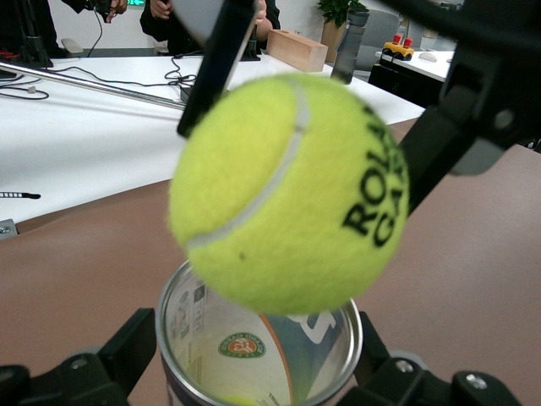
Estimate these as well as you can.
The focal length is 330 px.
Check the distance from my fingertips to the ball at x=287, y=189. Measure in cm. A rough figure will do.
11 cm

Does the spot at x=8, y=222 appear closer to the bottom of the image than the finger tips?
no

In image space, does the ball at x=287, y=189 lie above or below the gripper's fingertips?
above

